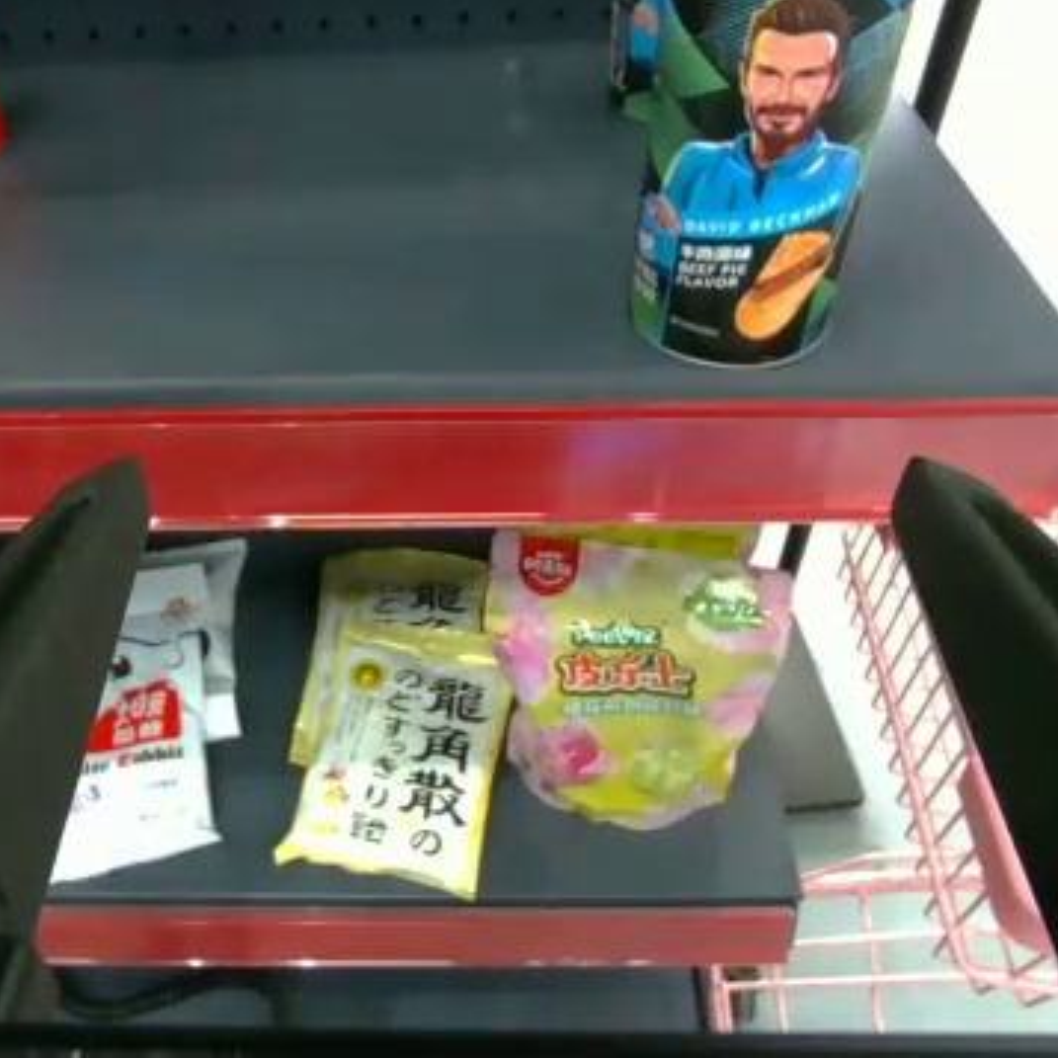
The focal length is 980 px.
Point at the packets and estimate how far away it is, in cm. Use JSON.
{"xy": [419, 718], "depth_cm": 71.1}
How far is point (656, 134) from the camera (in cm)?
27.8
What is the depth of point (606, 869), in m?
0.663
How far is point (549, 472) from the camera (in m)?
0.313
